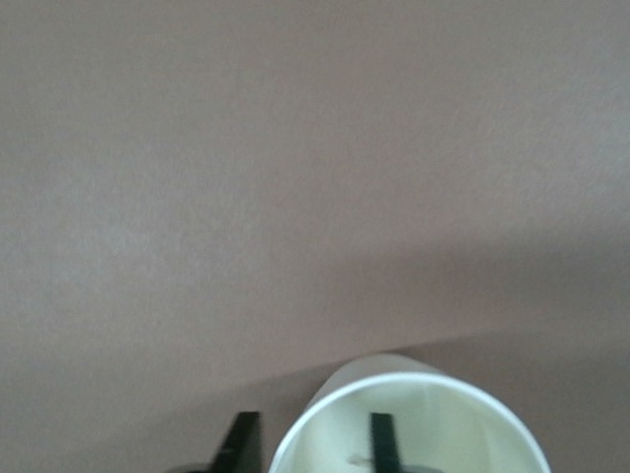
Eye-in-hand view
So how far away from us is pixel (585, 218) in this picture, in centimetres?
21.1 cm
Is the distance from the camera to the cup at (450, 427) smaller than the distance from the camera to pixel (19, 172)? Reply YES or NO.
YES
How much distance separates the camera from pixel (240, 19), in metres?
0.221 m
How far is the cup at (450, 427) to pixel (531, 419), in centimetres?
4.4 cm
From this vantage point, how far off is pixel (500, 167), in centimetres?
21.4 cm
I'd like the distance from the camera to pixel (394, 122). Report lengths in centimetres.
21.6 cm
